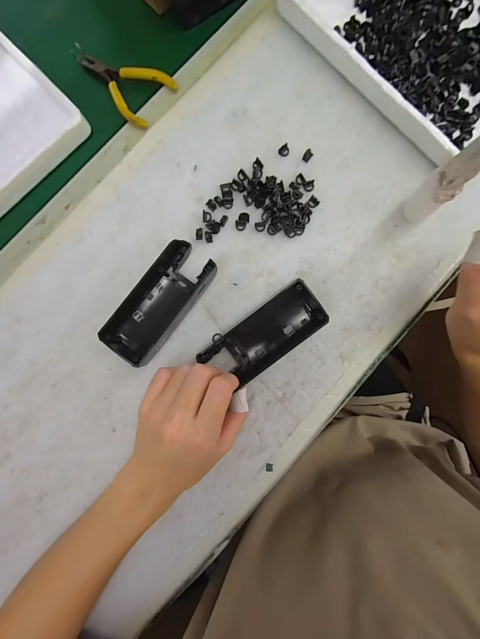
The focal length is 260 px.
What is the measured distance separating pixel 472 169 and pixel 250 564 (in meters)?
0.344

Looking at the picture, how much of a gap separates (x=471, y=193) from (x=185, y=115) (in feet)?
0.920

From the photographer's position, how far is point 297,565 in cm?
20.2

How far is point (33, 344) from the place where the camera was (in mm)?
240

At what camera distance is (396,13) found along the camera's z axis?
0.241 meters

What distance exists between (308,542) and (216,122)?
1.258 ft

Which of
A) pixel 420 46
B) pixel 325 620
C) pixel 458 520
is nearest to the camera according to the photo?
pixel 325 620

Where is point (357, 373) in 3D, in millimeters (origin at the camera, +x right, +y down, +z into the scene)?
(107, 50, 240)

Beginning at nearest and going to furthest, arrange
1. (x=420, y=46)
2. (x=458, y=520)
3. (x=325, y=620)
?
(x=325, y=620)
(x=458, y=520)
(x=420, y=46)

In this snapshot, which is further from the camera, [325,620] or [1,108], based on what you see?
[1,108]

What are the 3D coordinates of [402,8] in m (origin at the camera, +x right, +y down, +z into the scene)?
(0.149, -0.286, 0.243)

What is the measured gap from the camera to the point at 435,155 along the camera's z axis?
239mm

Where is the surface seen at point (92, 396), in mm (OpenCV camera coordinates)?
(-133, 70, 238)

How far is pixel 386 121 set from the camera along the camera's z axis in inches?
10.01

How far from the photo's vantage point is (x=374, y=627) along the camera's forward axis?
150 mm

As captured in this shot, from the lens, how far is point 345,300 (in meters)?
0.240

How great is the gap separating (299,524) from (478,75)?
0.434 m

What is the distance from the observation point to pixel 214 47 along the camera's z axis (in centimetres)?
26.0

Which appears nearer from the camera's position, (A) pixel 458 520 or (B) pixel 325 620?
(B) pixel 325 620

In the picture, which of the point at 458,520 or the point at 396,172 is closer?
the point at 458,520

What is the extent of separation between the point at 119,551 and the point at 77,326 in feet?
0.604

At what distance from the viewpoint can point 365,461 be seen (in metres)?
0.295

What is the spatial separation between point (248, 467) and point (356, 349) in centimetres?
14.2
